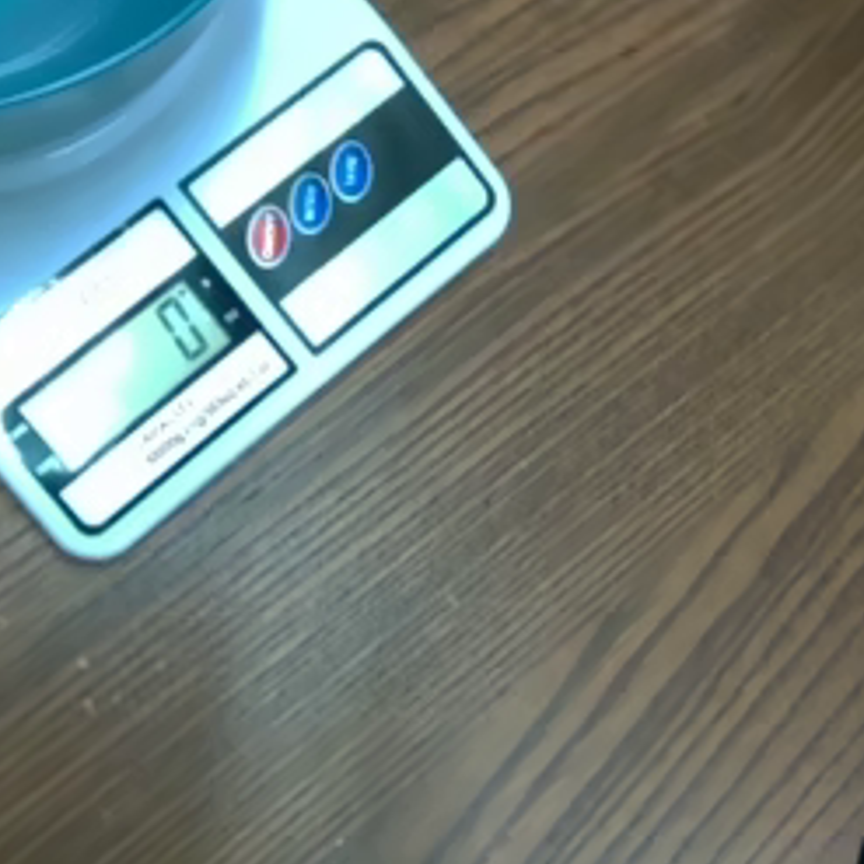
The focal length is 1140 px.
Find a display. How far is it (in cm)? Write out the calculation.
Pixel: (162, 348)
Opposite edges: (46, 440), (208, 307)
Size in pixels = sqrt((208 - 46)**2 + (440 - 307)**2) = 210 px
Actual size ~ 5.2 cm
Distance from the camera = focal length * actual size / size in pixels = 1140 * 5.2 / 210 = 28.2 cm
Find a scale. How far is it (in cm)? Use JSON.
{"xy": [124, 285], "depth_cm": 28.1}
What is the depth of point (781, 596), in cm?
32.1
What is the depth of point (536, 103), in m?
0.329
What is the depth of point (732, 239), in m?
0.333
